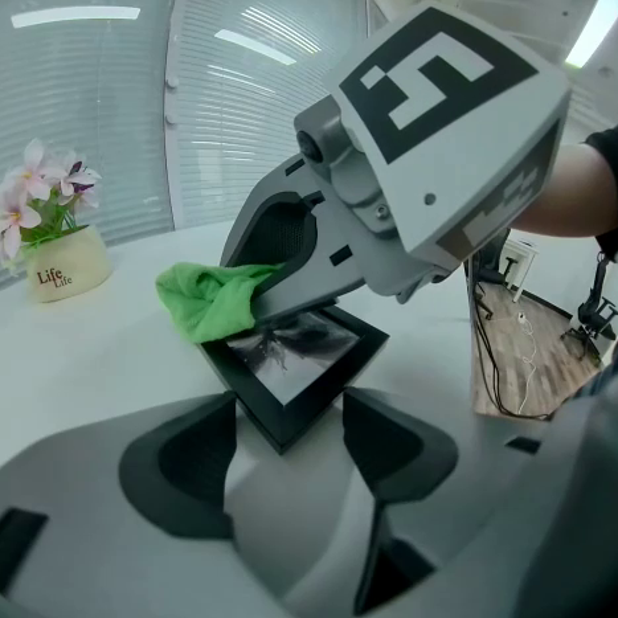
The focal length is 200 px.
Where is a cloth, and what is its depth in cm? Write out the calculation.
Pixel: (209, 297)
Edge pixels: (218, 341), (219, 266)
Apparent span = sqrt((219 - 218)^2 + (341 - 266)^2) = 75 px
Physical span: about 5.1 cm
Distance from the camera = focal length * physical span / apparent span = 200 * 5.1 / 75 = 13.6 cm
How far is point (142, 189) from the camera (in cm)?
38.4
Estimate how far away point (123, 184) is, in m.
0.348
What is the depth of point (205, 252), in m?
0.318
